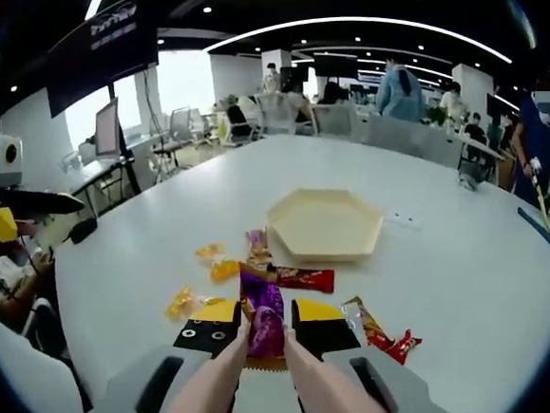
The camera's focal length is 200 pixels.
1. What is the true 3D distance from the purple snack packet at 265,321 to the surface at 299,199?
My estimate is 33.3 centimetres.
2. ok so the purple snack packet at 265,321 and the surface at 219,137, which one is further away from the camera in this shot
The surface at 219,137 is the farther one.
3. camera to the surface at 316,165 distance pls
64.6 centimetres or so.
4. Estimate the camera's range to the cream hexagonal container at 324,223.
It's roughly 36.5 centimetres from the lens.
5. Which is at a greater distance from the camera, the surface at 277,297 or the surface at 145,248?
The surface at 145,248, by depth.
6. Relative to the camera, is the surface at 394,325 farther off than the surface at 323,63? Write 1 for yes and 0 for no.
0
